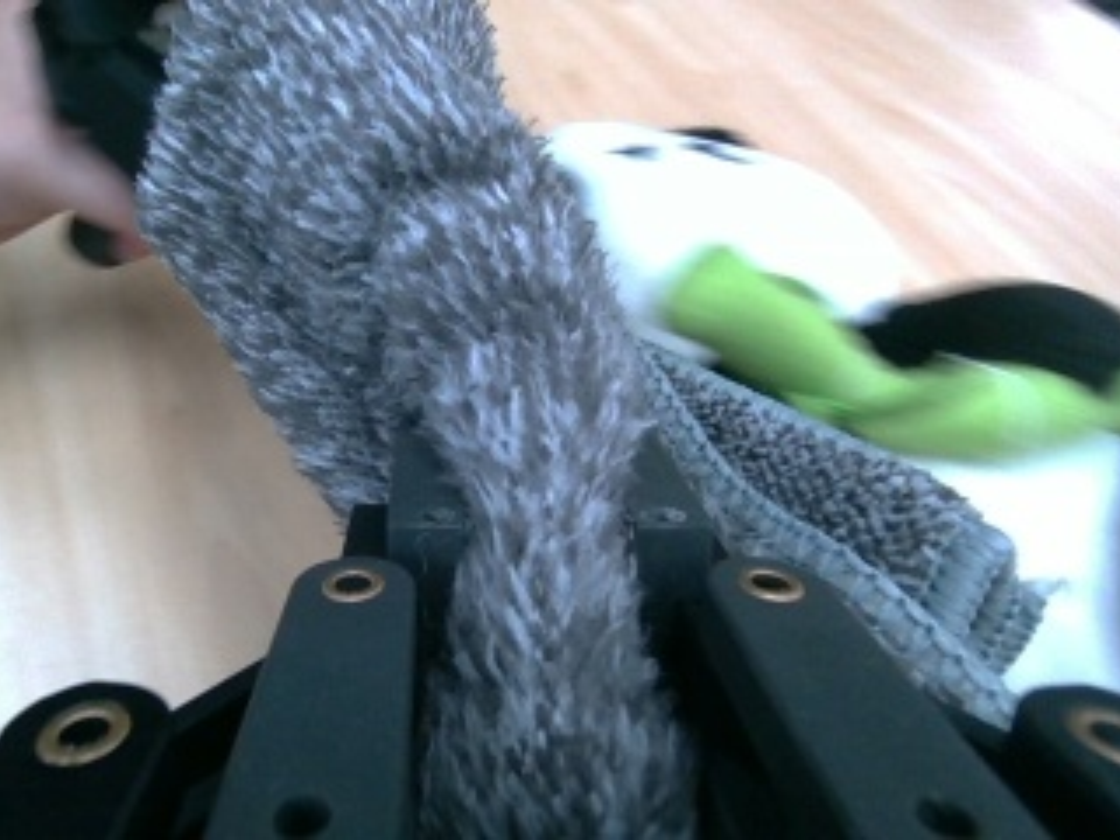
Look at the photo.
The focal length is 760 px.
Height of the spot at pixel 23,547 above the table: 0.0 centimetres
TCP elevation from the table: 13.9 centimetres
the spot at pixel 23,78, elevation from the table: 11.1 centimetres
